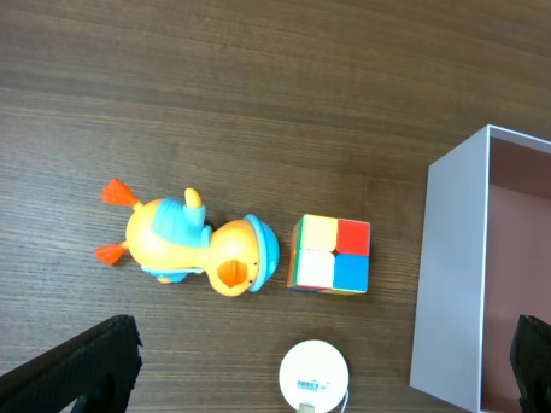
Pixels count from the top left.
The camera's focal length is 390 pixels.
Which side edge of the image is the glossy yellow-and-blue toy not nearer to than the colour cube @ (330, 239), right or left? right
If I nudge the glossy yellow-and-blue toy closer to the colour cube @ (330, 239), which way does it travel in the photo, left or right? right
